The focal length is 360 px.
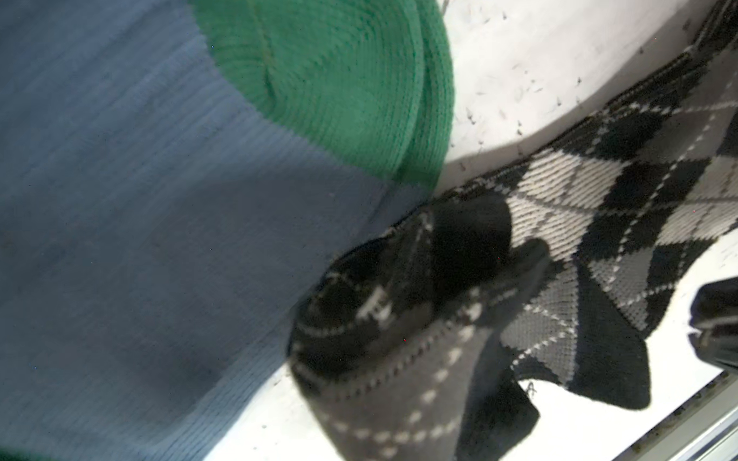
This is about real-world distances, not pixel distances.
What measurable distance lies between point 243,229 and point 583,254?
0.346 feet

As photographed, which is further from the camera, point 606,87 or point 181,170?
point 606,87

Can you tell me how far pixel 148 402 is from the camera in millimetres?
105

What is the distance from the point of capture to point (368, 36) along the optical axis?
8.6 cm

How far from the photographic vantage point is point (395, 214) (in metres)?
0.104

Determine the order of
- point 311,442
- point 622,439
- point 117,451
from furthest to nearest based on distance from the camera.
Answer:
1. point 622,439
2. point 311,442
3. point 117,451

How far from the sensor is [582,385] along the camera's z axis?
12.0cm

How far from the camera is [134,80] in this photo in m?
0.083

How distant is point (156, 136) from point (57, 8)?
2.5 centimetres

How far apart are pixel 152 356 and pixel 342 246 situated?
57mm

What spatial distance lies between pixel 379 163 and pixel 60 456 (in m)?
0.113

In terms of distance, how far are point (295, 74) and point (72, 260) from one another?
0.065 meters

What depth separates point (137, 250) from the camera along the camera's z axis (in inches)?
3.68

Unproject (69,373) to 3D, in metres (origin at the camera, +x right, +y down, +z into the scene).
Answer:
(-0.074, 0.034, 0.098)

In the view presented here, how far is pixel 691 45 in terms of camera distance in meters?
0.112

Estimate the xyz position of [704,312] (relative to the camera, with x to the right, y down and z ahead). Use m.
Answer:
(0.084, 0.019, 0.081)

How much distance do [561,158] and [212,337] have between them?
0.370 feet

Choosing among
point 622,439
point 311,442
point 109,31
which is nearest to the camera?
point 109,31

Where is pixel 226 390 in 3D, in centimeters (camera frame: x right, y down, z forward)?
(-4.2, 4.5, 11.2)

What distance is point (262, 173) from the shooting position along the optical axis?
9.4 centimetres

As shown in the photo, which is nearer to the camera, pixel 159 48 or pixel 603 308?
pixel 159 48

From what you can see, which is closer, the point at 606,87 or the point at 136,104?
the point at 136,104

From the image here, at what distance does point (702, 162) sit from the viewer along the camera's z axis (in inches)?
4.37
